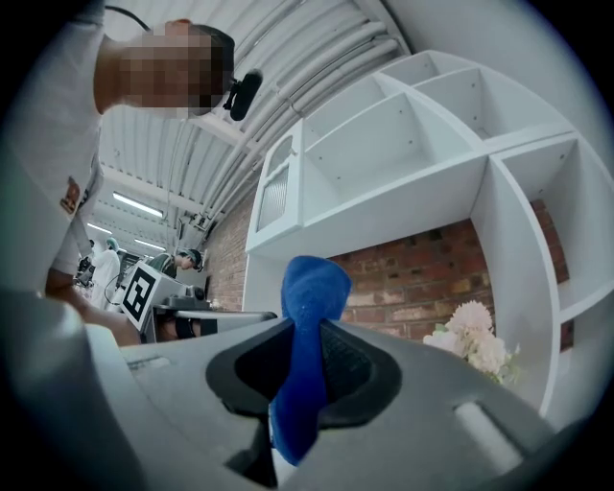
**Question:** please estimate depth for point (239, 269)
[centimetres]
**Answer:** 132.6 centimetres.

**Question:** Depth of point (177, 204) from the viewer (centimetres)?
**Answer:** 229.0 centimetres.

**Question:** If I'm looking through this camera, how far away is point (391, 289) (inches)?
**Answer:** 17.5 inches.

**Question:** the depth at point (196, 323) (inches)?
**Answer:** 4.7 inches.

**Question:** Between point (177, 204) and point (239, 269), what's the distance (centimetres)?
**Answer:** 245.4 centimetres.

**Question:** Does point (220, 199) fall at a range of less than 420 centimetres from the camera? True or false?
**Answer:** True.

